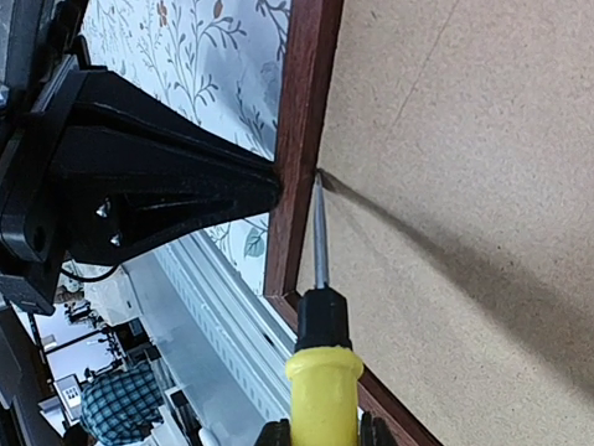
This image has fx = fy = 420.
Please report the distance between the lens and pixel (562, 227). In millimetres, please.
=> about 78 millimetres
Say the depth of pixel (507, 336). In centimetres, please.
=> about 9.8 centimetres
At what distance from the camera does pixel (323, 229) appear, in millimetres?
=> about 130 millimetres
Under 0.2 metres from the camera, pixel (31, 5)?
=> yes
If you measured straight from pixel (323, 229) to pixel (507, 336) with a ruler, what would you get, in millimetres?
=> about 63 millimetres
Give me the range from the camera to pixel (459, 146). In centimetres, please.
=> about 9.4 centimetres
